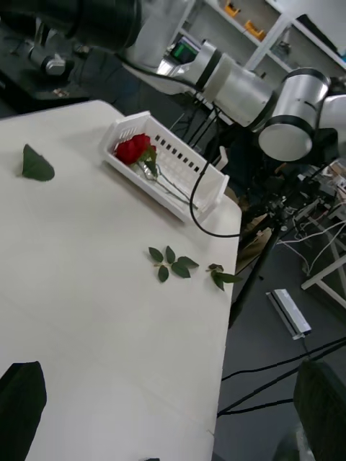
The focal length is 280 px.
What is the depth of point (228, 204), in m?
1.142
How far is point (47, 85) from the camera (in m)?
2.224
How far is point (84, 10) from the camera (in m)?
0.329
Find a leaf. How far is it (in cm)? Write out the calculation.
Location: (32, 166)
Endpoints: (23, 158), (49, 179)
Span in the image = √((49 − 23)² + (179 − 158)²) = 33 px
Physical span ≈ 7.0 cm
Depth = focal length × physical span ÷ span in the image = 280 × 7.0 ÷ 33 = 59.4 cm
